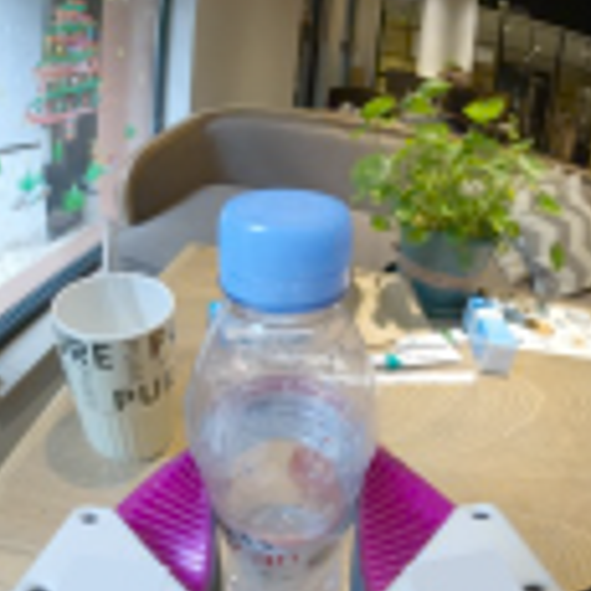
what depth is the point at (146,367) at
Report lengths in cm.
~28.5 cm
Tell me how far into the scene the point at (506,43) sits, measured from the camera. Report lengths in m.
~4.847 m
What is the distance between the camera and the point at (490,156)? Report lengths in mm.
~505 mm
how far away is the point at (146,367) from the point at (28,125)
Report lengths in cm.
~104.6 cm
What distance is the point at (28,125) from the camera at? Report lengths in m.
~0.976 m
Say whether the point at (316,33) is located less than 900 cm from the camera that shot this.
Yes
